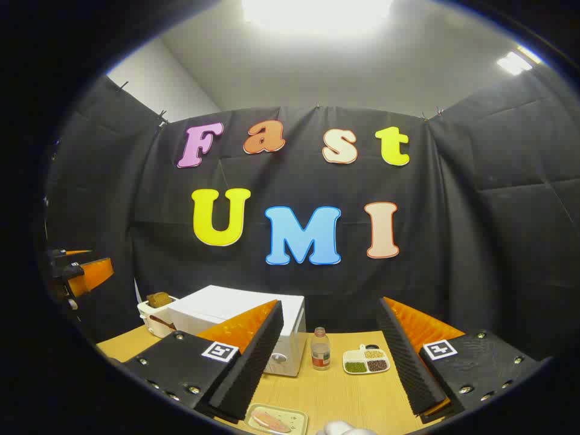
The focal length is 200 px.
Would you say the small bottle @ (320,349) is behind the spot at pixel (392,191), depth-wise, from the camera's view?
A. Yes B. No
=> B
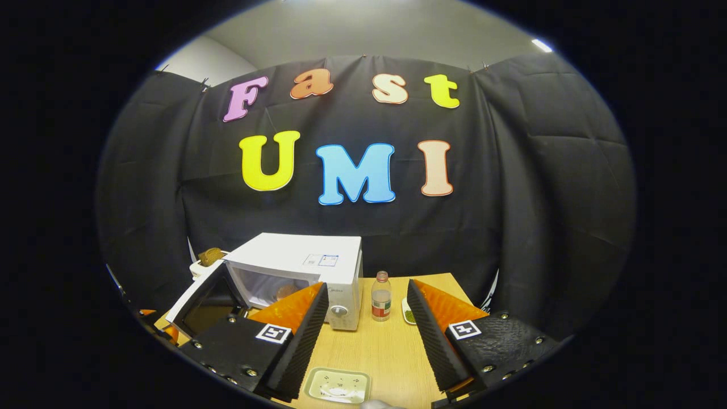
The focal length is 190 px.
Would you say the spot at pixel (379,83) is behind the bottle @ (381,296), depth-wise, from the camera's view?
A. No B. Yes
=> B
